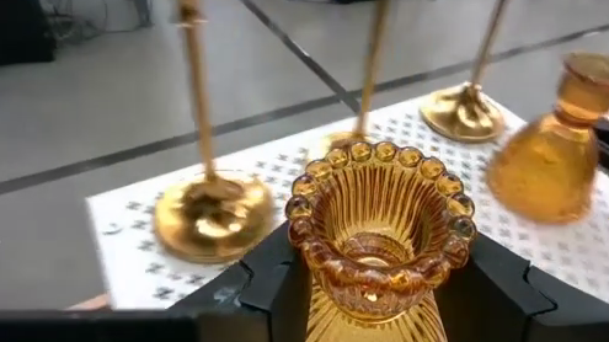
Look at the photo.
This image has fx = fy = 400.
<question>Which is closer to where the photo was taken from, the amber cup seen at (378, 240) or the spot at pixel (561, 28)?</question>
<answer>amber cup seen at (378, 240)</answer>
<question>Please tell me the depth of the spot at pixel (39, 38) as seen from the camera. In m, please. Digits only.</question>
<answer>2.20</answer>
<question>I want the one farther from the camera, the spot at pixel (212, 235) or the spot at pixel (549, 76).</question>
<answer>spot at pixel (549, 76)</answer>
